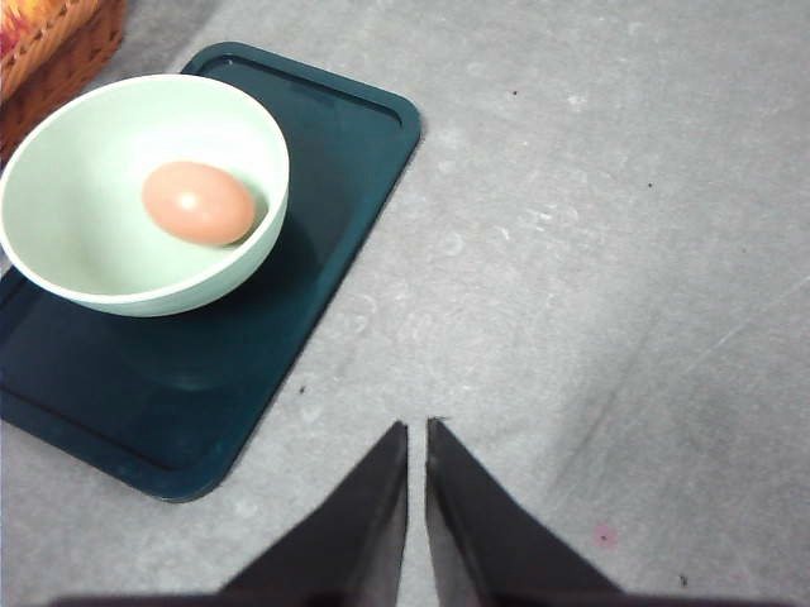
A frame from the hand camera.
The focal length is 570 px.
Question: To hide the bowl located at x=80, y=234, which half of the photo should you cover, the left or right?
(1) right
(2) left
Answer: 2

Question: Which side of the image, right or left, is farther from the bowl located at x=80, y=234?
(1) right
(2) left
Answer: 1

